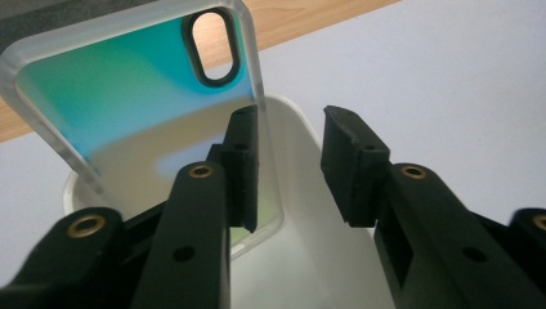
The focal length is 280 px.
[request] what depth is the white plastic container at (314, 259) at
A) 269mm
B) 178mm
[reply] B
